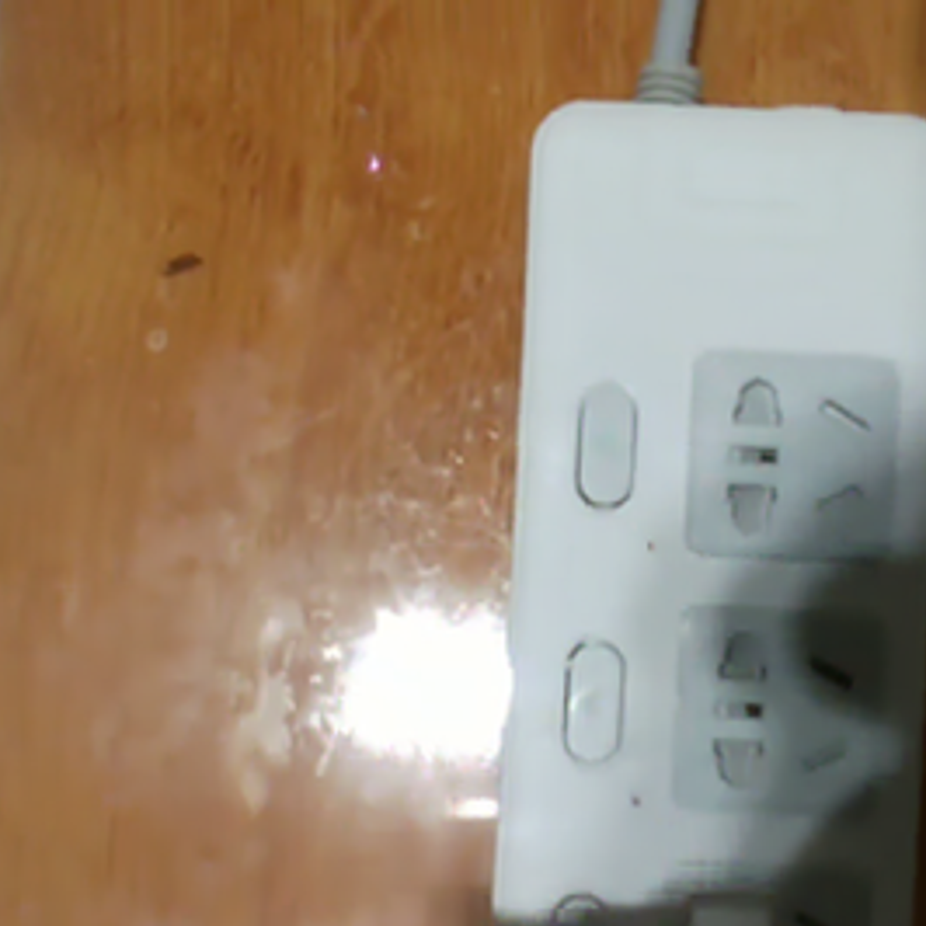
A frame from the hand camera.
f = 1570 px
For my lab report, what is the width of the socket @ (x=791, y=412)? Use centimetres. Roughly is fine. 3 centimetres
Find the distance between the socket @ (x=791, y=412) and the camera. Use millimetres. 258 millimetres
